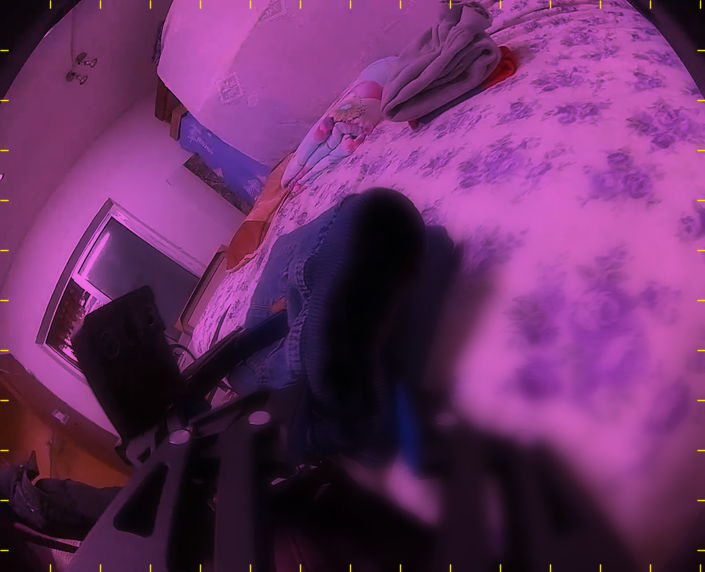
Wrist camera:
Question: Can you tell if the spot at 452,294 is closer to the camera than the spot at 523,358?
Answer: No.

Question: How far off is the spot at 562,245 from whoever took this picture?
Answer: Around 9.8 centimetres.

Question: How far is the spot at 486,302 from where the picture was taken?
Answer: Around 12.2 centimetres.

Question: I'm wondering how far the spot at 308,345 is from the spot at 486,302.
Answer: Around 8.6 centimetres.

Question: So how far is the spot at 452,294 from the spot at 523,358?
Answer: Around 5.8 centimetres.

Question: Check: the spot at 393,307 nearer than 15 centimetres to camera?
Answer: Yes.

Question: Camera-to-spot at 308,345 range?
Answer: Around 10.5 centimetres.

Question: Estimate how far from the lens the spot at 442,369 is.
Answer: Around 12.3 centimetres.

